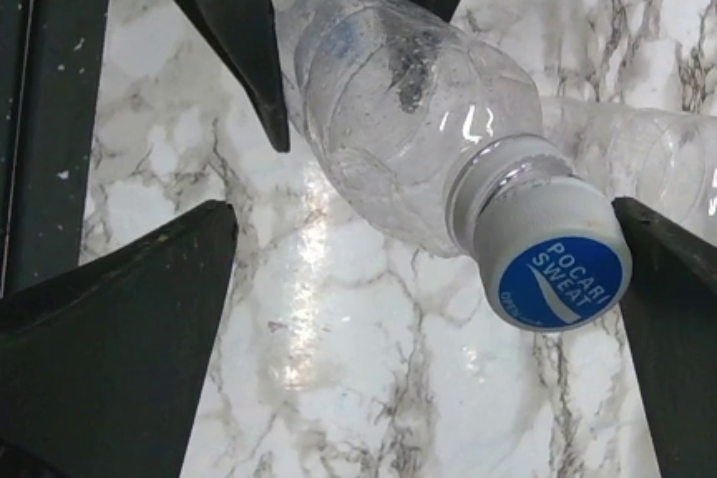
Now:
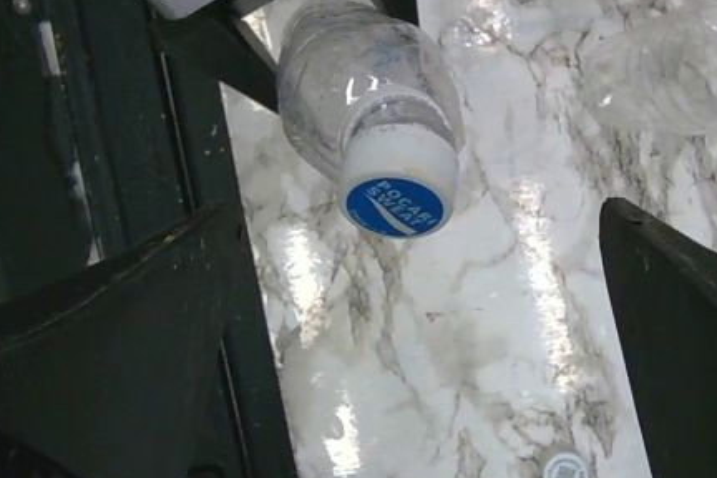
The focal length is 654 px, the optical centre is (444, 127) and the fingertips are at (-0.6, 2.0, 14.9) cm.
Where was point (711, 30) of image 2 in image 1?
[694, 149]
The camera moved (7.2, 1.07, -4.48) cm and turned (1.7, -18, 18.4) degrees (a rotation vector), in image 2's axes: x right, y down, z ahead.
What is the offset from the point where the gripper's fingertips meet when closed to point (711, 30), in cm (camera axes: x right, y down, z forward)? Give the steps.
Match in image 1: (694, 149)
Lens distortion: small
Corrected for the turn = (694, 149) rotated by (-1.7, 18, -18.4) degrees = (964, 41)
Shift in x = 964 - 711 = 253 px
Pixels from centre = 964 - 444 = 520 px
Depth = (focal length * move right - pixels from centre * move ahead) / shift = (654 * 7.2 - 520 * (-4.48)) / 253 = (4708.8 - (-2329.6)) / 253 = 7038.4 / 253 = 27.8 cm
Right of the camera = (x - centre x) * depth / focal length = (711 - 444) * 27.8 / 654 = 11.3 cm
Down from the camera = (y - centre y) * depth / focal length = (30 - 127) * 27.8 / 654 = -4.1 cm
From the fingertips = (right, down, depth) - fingertips = (11.3, -4.1, 27.8) - (-0.6, 2.0, 14.9) = (11.9, -6.1, 12.9) cm
Between the fingers? no
